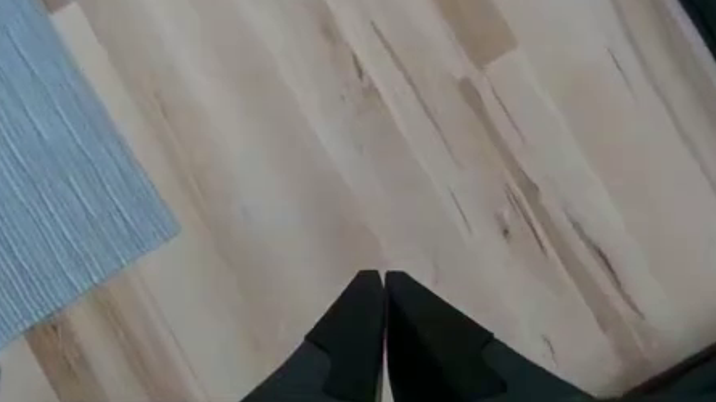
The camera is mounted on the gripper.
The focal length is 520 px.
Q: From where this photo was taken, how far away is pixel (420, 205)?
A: 315 mm
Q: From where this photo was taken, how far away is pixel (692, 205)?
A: 318 mm
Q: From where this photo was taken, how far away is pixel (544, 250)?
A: 315 mm
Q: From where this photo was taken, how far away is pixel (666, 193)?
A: 318 mm
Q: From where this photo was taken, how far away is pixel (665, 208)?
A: 317 mm
